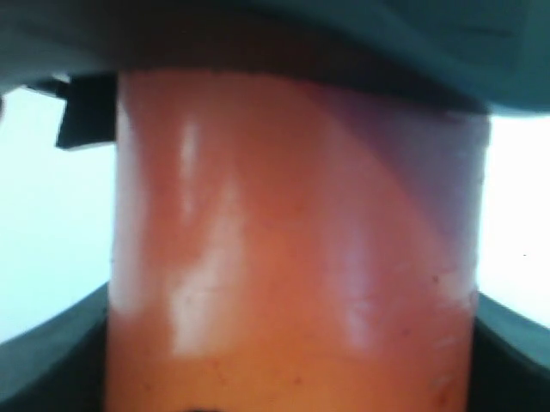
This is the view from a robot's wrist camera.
Operator: Which one's further back, the spot at pixel <503, 251> or the bottle at <292, 258>?
Robot: The spot at pixel <503, 251>
Operator: Which one's further back, the spot at pixel <538, 270> or the spot at pixel <256, 356>?
Robot: The spot at pixel <538, 270>
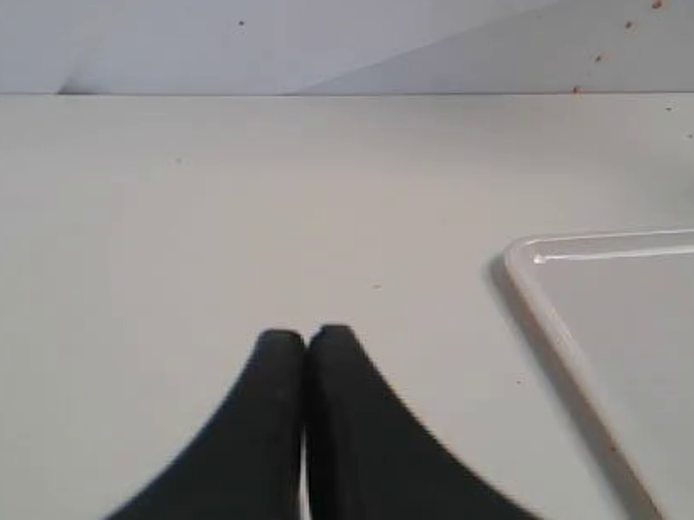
Operator: Which one's further back, the spot at pixel <117, 341> or the spot at pixel <304, 167>?
Robot: The spot at pixel <304, 167>
Operator: Which one's further back, the spot at pixel <254, 215> or the spot at pixel <235, 19>?
Robot: The spot at pixel <235, 19>
